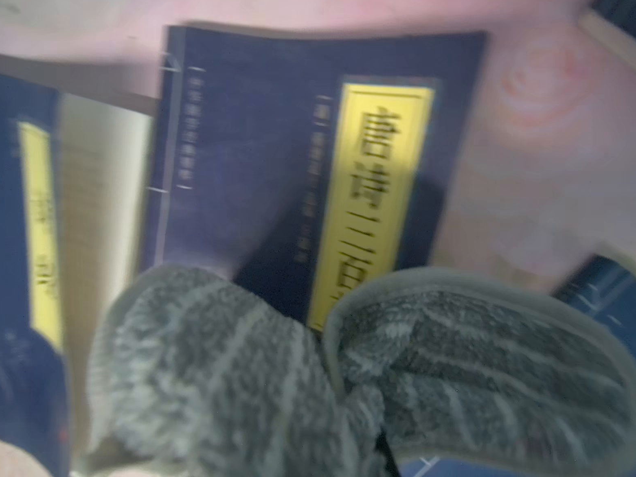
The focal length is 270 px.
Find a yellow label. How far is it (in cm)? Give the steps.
Location: (36, 140)
Opposite edges: (33, 125), (47, 340)
Span in the image = sqrt((47 - 33)**2 + (340 - 125)**2) = 215 px
True span ~ 9.4 cm
Depth = focal length * true span / span in the image = 270 * 9.4 / 215 = 11.8 cm
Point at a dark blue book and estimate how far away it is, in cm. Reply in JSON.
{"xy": [17, 360], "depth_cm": 13.7}
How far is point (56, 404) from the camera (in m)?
0.138
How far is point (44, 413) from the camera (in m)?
0.140
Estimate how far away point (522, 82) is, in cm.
11.3
